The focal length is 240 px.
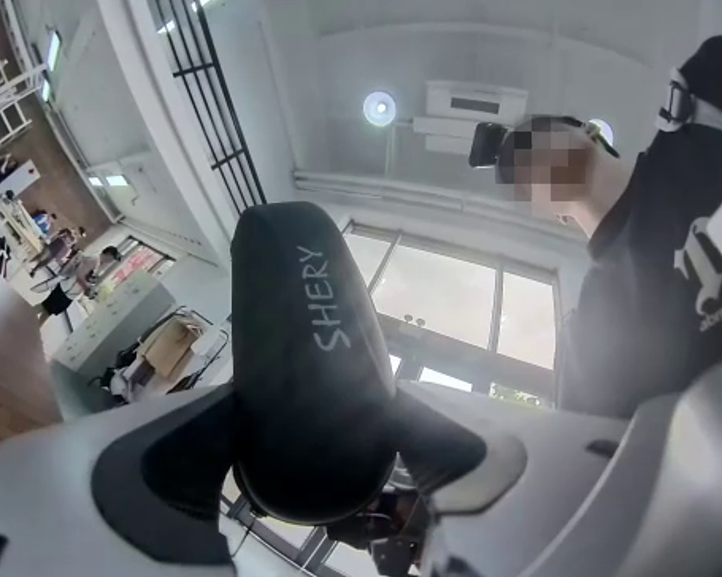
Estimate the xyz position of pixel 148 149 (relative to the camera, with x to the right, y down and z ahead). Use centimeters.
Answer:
(-270.8, -180.5, 203.6)

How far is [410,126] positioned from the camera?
3325 millimetres

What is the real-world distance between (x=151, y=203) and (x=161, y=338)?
312.7 cm

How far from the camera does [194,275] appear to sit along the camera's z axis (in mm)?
3272

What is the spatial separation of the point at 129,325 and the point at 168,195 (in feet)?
6.902

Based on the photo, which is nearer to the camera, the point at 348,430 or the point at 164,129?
the point at 348,430

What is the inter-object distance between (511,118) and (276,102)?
371.1 cm

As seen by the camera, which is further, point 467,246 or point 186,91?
point 467,246

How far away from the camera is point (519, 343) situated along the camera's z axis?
280.1cm

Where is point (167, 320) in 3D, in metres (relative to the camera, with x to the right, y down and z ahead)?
(-2.205, 0.434, 2.217)

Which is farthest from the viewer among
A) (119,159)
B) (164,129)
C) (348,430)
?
(119,159)

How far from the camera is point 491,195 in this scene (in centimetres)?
334.8

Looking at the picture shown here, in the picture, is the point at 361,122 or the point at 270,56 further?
the point at 361,122

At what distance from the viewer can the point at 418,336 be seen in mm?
2824

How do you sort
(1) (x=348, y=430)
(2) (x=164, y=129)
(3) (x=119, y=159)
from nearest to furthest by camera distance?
1. (1) (x=348, y=430)
2. (2) (x=164, y=129)
3. (3) (x=119, y=159)

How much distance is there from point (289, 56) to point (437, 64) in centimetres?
245.5

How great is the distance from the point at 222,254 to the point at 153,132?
1.887 metres

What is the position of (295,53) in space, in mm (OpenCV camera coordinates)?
(-933, -4089, 2920)

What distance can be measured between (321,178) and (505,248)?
11.001 ft

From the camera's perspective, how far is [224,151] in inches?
105.04

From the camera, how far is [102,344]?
196.0cm

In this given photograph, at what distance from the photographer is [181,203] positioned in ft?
7.726

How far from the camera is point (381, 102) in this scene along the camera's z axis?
2.975 meters
